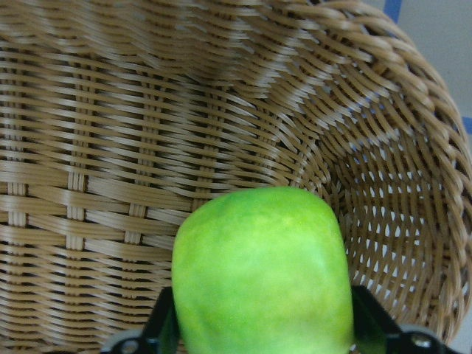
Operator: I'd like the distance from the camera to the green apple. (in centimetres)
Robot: It's roughly 12.9 cm from the lens.
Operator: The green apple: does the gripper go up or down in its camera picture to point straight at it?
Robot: Up, in the image.
